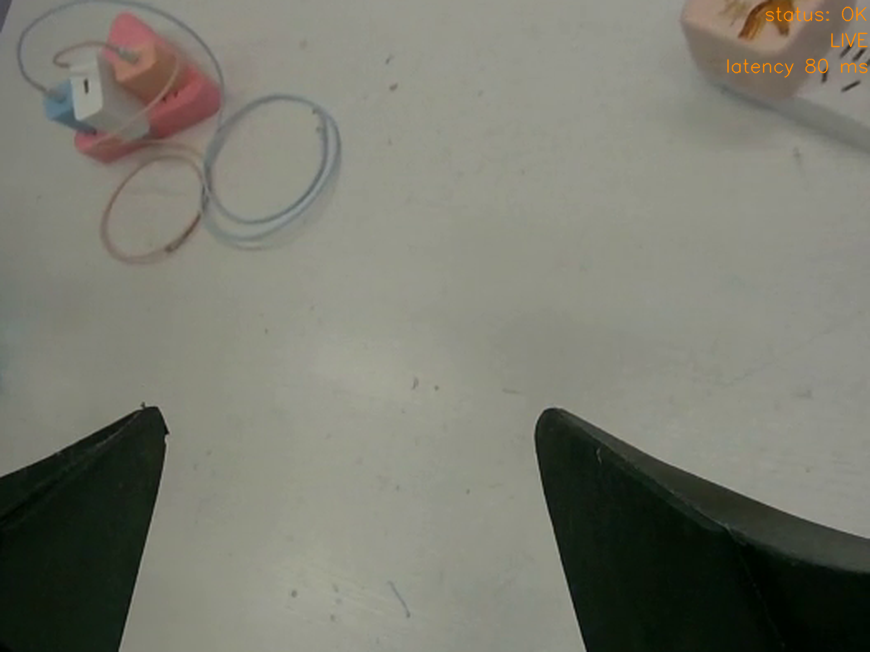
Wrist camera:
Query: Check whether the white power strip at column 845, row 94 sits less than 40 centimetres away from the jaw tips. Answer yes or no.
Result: Yes
